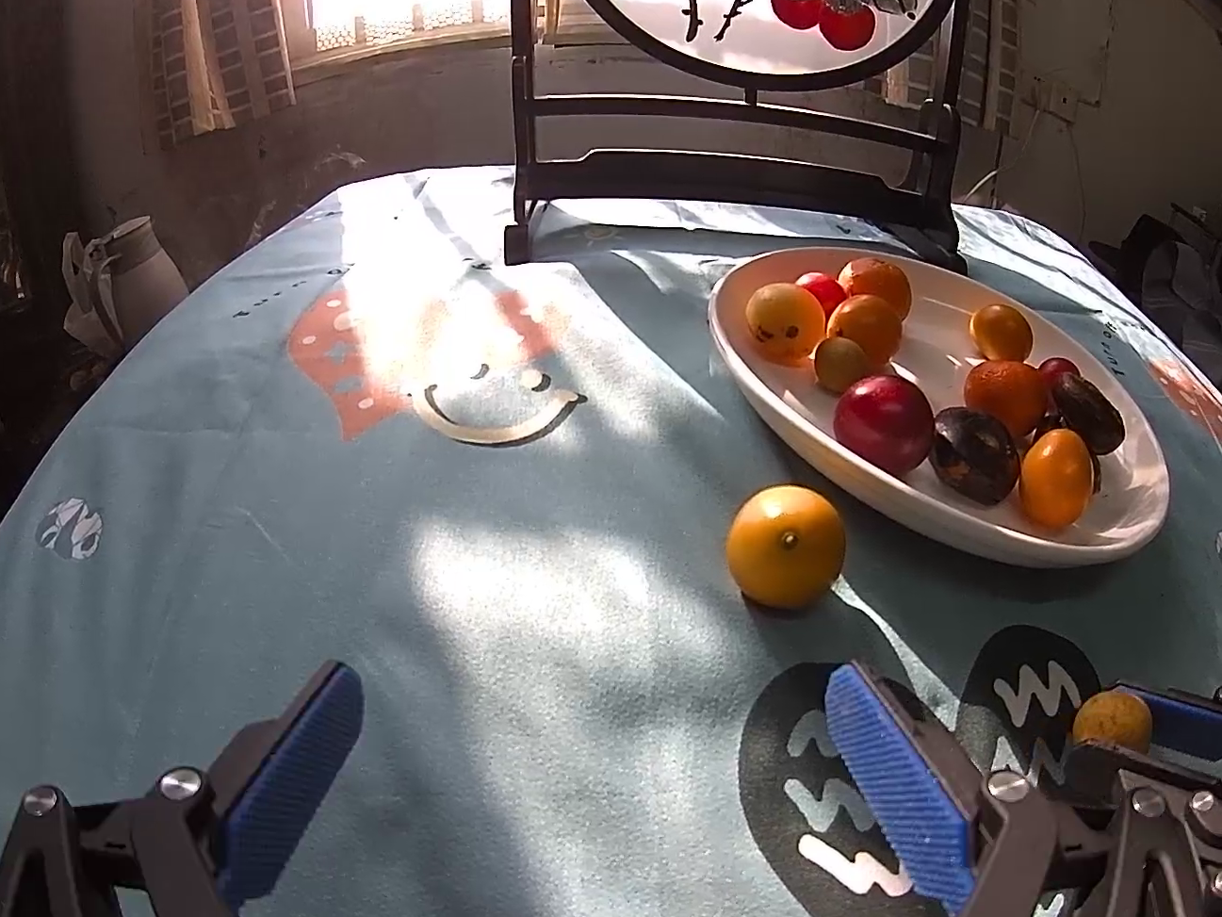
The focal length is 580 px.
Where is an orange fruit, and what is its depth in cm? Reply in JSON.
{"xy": [783, 549], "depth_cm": 15.8}
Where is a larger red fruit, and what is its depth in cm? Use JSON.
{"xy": [883, 417], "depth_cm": 19.2}
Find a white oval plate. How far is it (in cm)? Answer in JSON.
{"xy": [1003, 541], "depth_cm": 15.2}
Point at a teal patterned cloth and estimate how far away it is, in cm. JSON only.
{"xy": [594, 876], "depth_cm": 12.3}
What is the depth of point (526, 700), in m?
0.16
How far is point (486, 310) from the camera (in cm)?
31.1
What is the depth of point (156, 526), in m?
0.19
